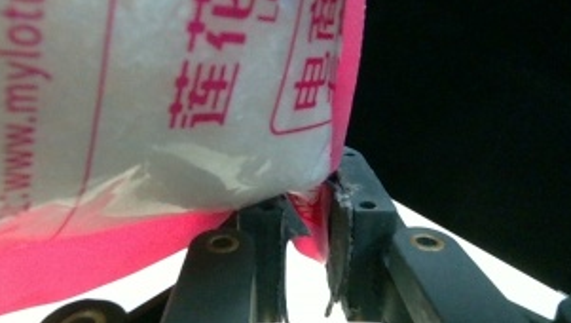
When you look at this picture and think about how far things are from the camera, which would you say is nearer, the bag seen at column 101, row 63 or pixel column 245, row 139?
bag seen at column 101, row 63
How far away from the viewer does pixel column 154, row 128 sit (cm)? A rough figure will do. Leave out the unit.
5
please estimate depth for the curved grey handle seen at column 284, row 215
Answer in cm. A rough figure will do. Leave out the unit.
no curved grey handle visible
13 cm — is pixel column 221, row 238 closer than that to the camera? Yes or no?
yes
